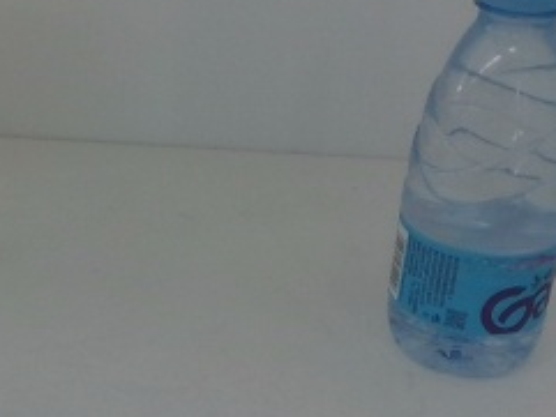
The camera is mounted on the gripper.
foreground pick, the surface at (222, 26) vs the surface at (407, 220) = the surface at (407, 220)
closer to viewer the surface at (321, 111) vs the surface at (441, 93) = the surface at (441, 93)
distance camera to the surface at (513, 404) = 17 in
